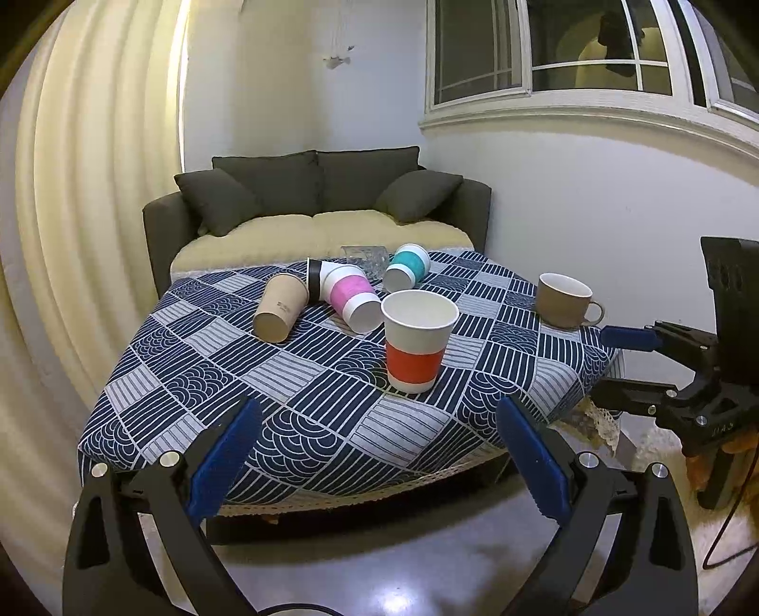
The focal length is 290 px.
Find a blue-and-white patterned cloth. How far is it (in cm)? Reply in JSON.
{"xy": [341, 433], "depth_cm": 25.3}
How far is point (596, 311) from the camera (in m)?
0.614
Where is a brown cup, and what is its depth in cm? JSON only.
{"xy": [562, 300], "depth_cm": 39.3}
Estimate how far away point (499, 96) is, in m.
0.837
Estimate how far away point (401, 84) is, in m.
1.277
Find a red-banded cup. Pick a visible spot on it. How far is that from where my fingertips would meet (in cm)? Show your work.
Where the fingertips would meet: at (380, 393), depth ≈ 13.1 cm
Red-banded cup: at (420, 319), depth ≈ 27.2 cm
Ahead = object depth - fingertip depth = 27.2 - 13.1 = 14.1 cm
Right of the fingertips ≈ 3.8 cm
Down from the fingertips ≈ -3.2 cm
Distance = √(ahead² + right² + down²) = √(14.1² + 3.8² + (-3.2)²) = 14.9 cm
